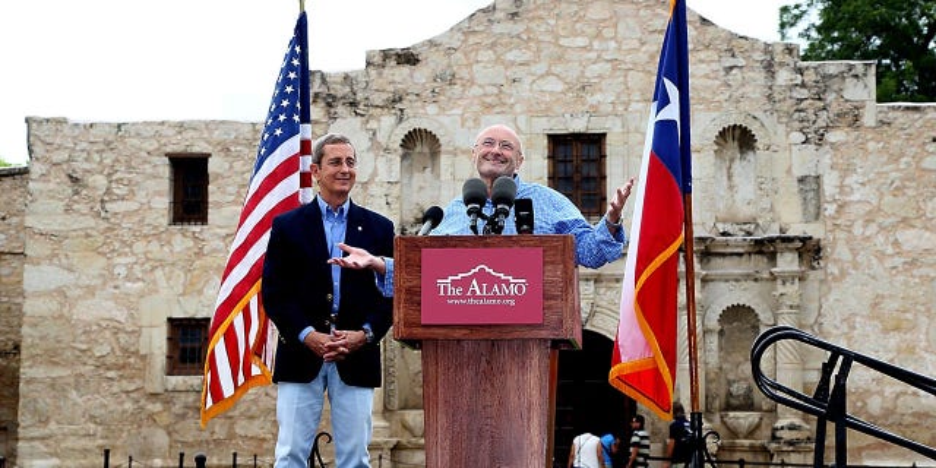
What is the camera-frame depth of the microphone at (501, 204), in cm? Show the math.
Edge pixels: (504, 176), (501, 233)
Physical span parallel to the image plane ≈ 23.9 cm
Apparent span = sqrt((504 - 501)^2 + (233 - 176)^2) = 57 px
Focal length ≈ 1360 px
Depth = focal length * physical span / apparent span = 1360 * 23.9 / 57 = 570.2 cm
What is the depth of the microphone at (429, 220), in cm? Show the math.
Edge pixels: (434, 205), (426, 234)
Physical span parallel to the image plane ≈ 14.1 cm
Apparent span = sqrt((434 - 426)^2 + (234 - 205)^2) = 30 px
Depth = focal length * physical span / apparent span = 1360 * 14.1 / 30 = 639.2 cm
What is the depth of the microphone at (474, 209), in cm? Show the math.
Edge pixels: (475, 177), (475, 234)
Physical span parallel to the image plane ≈ 23.6 cm
Apparent span = 234 - 177 = 57 px
Depth = focal length * physical span / apparent span = 1360 * 23.6 / 57 = 563.1 cm
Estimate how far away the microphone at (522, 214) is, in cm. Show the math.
Edge pixels: (522, 198), (525, 234)
Physical span parallel to the image plane ≈ 15.2 cm
Apparent span = sqrt((525 - 522)^2 + (234 - 198)^2) = 36 px
Depth = focal length * physical span / apparent span = 1360 * 15.2 / 36 = 574.2 cm
